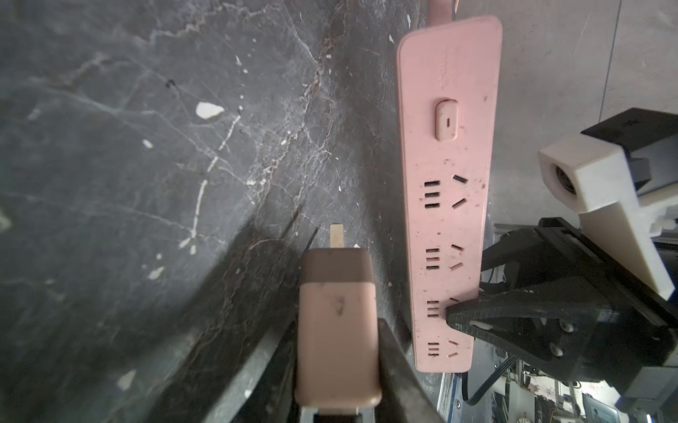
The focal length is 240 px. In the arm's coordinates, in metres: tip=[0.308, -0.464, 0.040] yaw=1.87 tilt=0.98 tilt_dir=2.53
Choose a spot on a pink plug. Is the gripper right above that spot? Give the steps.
Pink plug: at (338, 330)
Where the gripper would land: (300, 320)
Gap right in the picture ≈ -0.016 m (as if seen from straight overhead; perspective puts the point's pixel right of the landing spot)
Gap up in the picture ≈ 0.011 m (as if seen from straight overhead; perspective puts the point's pixel below the landing spot)
Picture right, in the arm's axes = (cos(yaw), sin(yaw)) = (cos(1.87), sin(1.87)) = (-0.295, 0.956)
Picture up, in the arm's axes = (-sin(yaw), cos(yaw)) = (-0.956, -0.295)
Move = gap right × picture right + gap up × picture up = -0.016 × (-0.295, 0.956) + 0.011 × (-0.956, -0.295) = (-0.006, -0.019) m
Target = tip + move = (0.308, -0.464) + (-0.006, -0.019) = (0.302, -0.483) m
Length of the move = √((-0.006)² + (-0.019)²) = 0.01992 m
Lined up (within 0.02 m)? 0.01992 < 0.02, so yes
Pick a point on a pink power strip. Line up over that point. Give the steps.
Pink power strip: at (447, 220)
Where the gripper would land: (300, 320)
Gap right in the picture ≈ 0.064 m
Gap up in the picture ≈ 0.043 m
Picture right, in the arm's axes = (cos(yaw), sin(yaw)) = (cos(1.87), sin(1.87)) = (-0.295, 0.956)
Picture up, in the arm's axes = (-sin(yaw), cos(yaw)) = (-0.956, -0.295)
Move = gap right × picture right + gap up × picture up = 0.064 × (-0.295, 0.956) + 0.043 × (-0.956, -0.295) = (-0.060, 0.048) m
Target = tip + move = (0.308, -0.464) + (-0.060, 0.048) = (0.248, -0.416) m
Length of the move = √((-0.060)² + 0.048²) = 0.077 m
Already lined up (within 0.02 m)? 0.077 ≥ 0.02, so no
